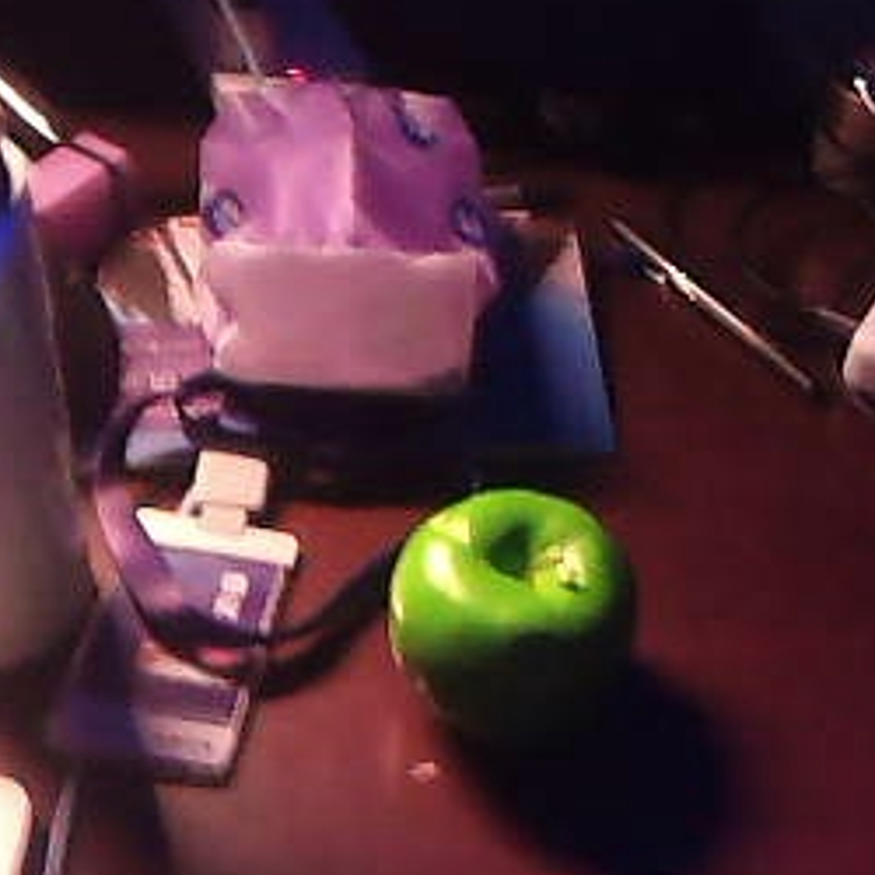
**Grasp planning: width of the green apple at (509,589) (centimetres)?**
7.8

